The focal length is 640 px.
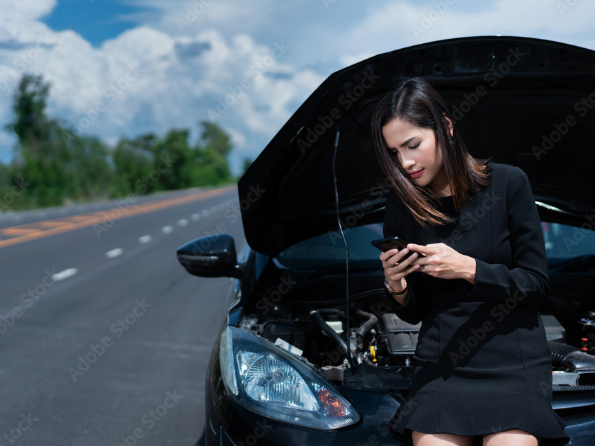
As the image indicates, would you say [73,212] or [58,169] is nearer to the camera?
[73,212]

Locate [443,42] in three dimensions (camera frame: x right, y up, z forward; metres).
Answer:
(0.54, 0.66, 2.35)

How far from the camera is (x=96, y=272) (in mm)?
10307

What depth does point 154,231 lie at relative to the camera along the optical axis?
1778 centimetres

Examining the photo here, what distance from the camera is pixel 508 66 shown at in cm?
240

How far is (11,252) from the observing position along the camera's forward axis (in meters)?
12.8

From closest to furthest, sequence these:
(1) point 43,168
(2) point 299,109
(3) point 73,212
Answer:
(2) point 299,109 → (3) point 73,212 → (1) point 43,168

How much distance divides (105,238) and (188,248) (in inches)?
511

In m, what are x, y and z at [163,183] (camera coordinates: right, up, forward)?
(-16.54, 4.93, 78.17)

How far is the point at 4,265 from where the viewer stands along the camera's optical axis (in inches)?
434

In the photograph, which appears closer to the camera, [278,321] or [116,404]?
[278,321]

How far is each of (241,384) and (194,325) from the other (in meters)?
4.62

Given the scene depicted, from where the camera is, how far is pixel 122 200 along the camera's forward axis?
40.4m

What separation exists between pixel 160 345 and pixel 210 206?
2670cm

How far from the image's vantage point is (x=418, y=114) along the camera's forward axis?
1.95 meters

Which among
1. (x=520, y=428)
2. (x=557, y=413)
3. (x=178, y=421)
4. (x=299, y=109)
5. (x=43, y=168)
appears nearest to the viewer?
(x=520, y=428)

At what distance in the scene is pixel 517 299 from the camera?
184 cm

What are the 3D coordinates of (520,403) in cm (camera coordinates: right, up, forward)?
(63, -51, 181)

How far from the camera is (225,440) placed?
2195 millimetres

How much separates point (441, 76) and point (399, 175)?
66cm

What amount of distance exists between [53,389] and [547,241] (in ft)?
11.8

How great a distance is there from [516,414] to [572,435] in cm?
36

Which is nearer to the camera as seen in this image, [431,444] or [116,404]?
[431,444]
